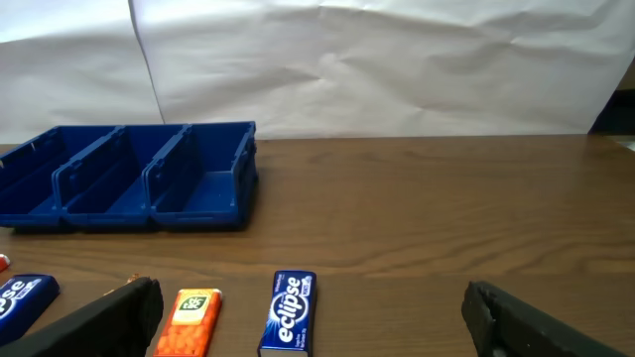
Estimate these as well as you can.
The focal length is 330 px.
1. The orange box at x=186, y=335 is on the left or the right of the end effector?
left
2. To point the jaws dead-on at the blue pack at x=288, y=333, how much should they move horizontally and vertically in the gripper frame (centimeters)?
left 2.3 cm, down 14.6 cm
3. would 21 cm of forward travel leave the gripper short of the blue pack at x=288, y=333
no
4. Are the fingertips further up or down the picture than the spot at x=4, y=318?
up
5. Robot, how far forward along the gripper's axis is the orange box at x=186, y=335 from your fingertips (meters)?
approximately 0.089 m
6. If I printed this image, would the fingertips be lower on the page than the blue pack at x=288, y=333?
no
